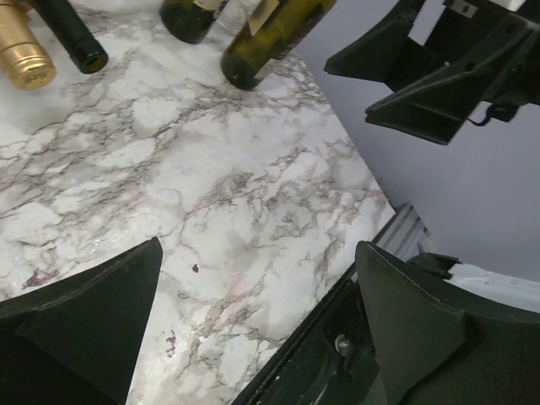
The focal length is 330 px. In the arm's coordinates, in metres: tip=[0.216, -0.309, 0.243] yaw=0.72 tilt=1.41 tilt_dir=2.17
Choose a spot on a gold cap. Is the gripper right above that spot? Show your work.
Gold cap: pixel (25, 62)
Spot straight below the gripper: (120, 319)
Offset right in the image ≈ -0.119 m
Offset up in the image ≈ 0.122 m
Image right, in the arm's axes = (cos(yaw), sin(yaw)) = (cos(0.72), sin(0.72)) = (0.752, 0.659)
Image up, in the arm's axes = (-sin(yaw), cos(yaw)) = (-0.659, 0.752)
Move = offset right × image right + offset up × image up = -0.119 × (0.752, 0.659) + 0.122 × (-0.659, 0.752) = (-0.170, 0.013) m
New position = tip + move = (0.216, -0.309) + (-0.170, 0.013) = (0.046, -0.296) m
Distance to move = √((-0.170)² + 0.013²) = 0.170 m
Lined up (within 0.02 m)? 0.170 ≥ 0.02, so no
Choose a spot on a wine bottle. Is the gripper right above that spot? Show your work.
Wine bottle: pixel (278, 24)
Spot straight below the gripper: (120, 319)
Offset right in the image ≈ 0.090 m
Offset up in the image ≈ 0.365 m
Image right, in the arm's axes = (cos(yaw), sin(yaw)) = (cos(0.72), sin(0.72)) = (0.752, 0.659)
Image up, in the arm's axes = (-sin(yaw), cos(yaw)) = (-0.659, 0.752)
Move = offset right × image right + offset up × image up = 0.090 × (0.752, 0.659) + 0.365 × (-0.659, 0.752) = (-0.173, 0.334) m
New position = tip + move = (0.216, -0.309) + (-0.173, 0.334) = (0.043, 0.025) m
Distance to move = √((-0.173)² + 0.334²) = 0.376 m
Lined up (within 0.02 m)? 0.376 ≥ 0.02, so no
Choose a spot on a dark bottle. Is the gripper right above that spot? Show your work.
Dark bottle: pixel (87, 52)
Spot straight below the gripper: (120, 319)
Offset right in the image ≈ -0.095 m
Offset up in the image ≈ 0.202 m
Image right, in the arm's axes = (cos(yaw), sin(yaw)) = (cos(0.72), sin(0.72)) = (0.752, 0.659)
Image up, in the arm's axes = (-sin(yaw), cos(yaw)) = (-0.659, 0.752)
Move = offset right × image right + offset up × image up = -0.095 × (0.752, 0.659) + 0.202 × (-0.659, 0.752) = (-0.205, 0.089) m
New position = tip + move = (0.216, -0.309) + (-0.205, 0.089) = (0.011, -0.220) m
Distance to move = √((-0.205)² + 0.089²) = 0.223 m
Lined up (within 0.02 m)? 0.223 ≥ 0.02, so no
